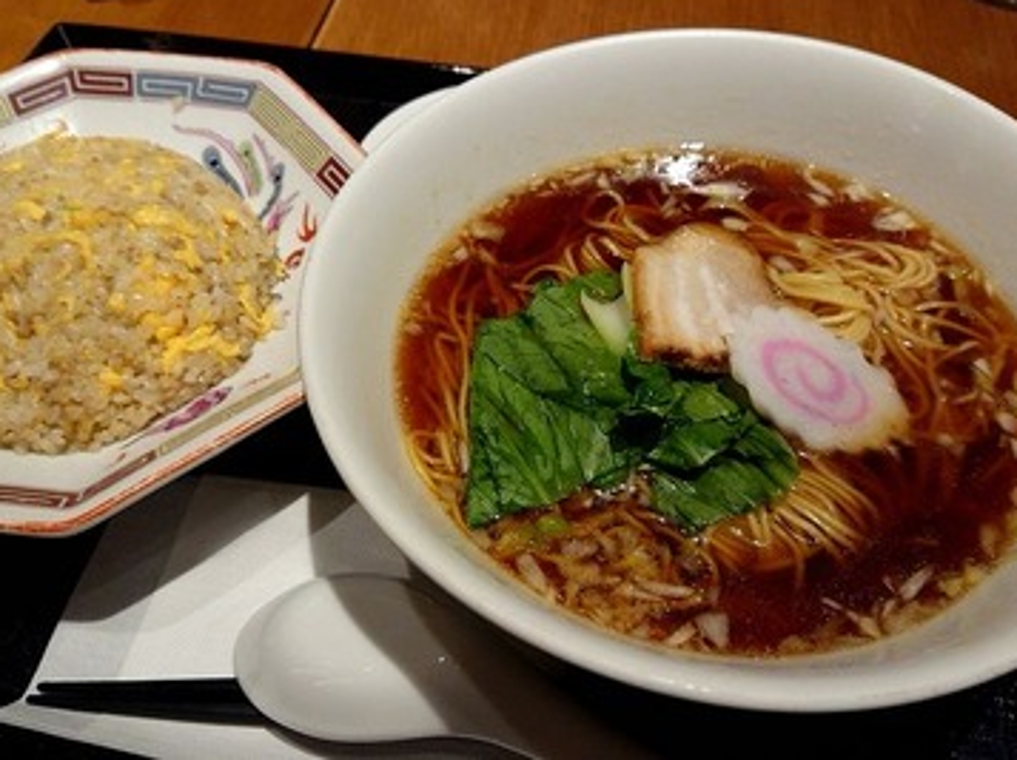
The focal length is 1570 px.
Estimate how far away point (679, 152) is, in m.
0.47
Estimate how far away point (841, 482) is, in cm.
40.2
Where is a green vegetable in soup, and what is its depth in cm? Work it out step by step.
Pixel: (608, 419)
Edge pixels: (471, 374), (793, 479)
Size in pixels = √((793 - 471)² + (479 - 374)²) = 339 px
Physical size ≈ 8.6 cm
Depth = focal length · physical size / size in pixels = 1570 · 8.6 / 339 = 39.8 cm
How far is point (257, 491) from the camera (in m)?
0.46
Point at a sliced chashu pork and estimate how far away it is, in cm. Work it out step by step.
Pixel: (696, 294)
Edge pixels: (656, 357), (733, 234)
Size in pixels = √((733 - 656)² + (357 - 234)²) = 145 px
Physical size ≈ 3.8 cm
Depth = focal length · physical size / size in pixels = 1570 · 3.8 / 145 = 41.1 cm
